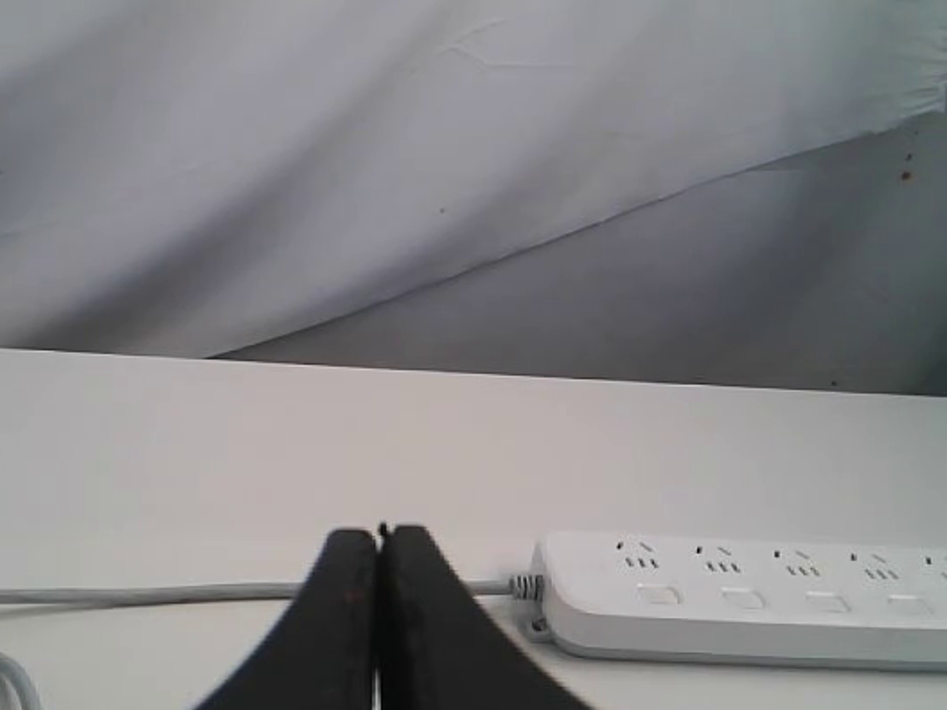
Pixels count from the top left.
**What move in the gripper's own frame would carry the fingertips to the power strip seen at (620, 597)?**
11.6 cm to the right; 16.4 cm down; 25.5 cm forward

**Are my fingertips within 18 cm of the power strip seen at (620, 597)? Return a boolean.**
false

